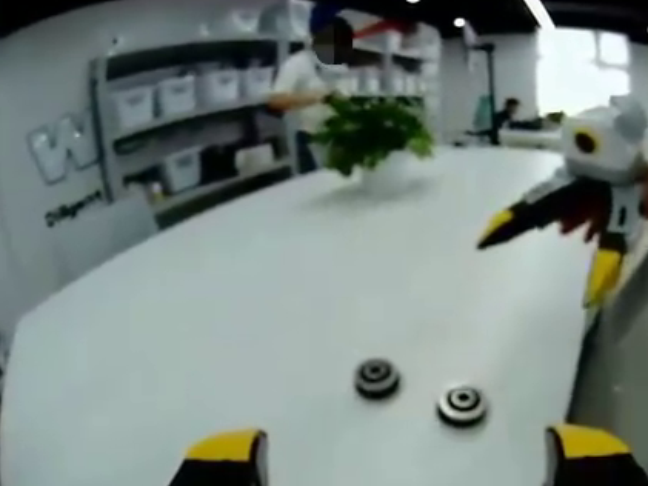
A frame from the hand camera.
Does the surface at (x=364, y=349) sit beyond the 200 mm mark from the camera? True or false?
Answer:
True
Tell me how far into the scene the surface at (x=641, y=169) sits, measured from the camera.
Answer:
18.2 cm
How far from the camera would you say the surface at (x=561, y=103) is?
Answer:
353.0 cm
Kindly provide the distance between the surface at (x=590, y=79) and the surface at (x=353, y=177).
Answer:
453.4 cm
